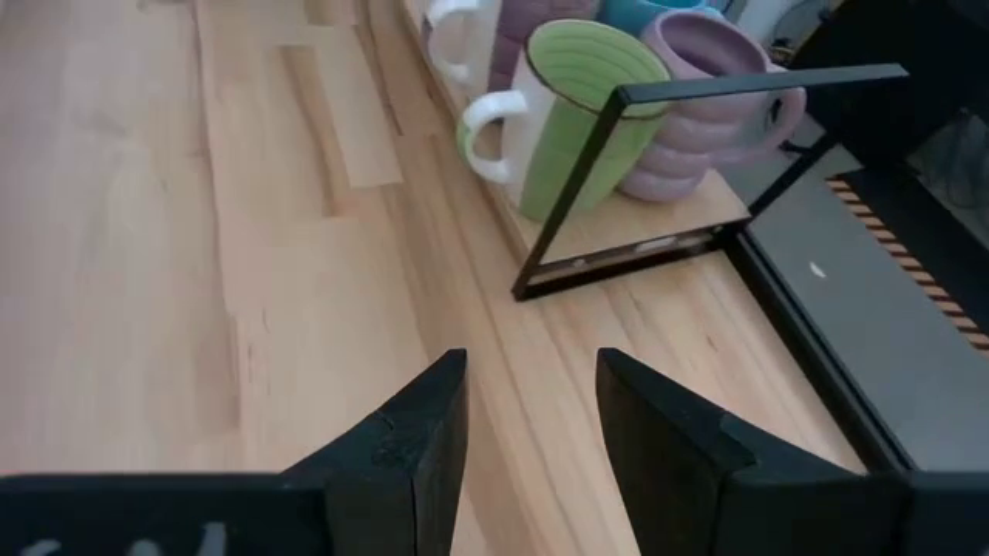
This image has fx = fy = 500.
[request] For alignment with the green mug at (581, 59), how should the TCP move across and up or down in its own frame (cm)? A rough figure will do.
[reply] right 4cm / up 7cm
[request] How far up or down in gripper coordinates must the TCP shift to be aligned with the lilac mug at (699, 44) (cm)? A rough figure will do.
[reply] up 9cm
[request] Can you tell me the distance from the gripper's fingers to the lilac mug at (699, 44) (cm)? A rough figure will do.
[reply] 31cm
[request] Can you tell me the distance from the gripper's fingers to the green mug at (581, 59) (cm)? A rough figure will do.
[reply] 24cm
